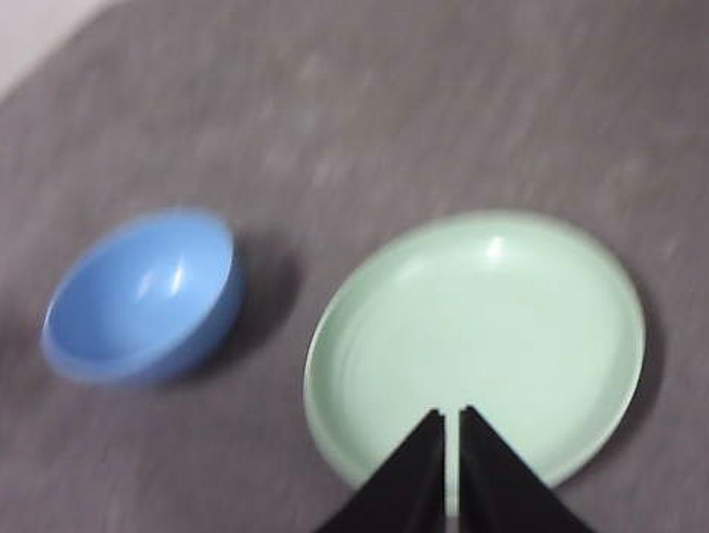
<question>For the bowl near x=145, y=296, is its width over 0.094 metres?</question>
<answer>yes</answer>
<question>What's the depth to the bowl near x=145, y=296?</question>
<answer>20.1 inches or so.</answer>
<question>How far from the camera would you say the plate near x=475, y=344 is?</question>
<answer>16.7 inches.</answer>
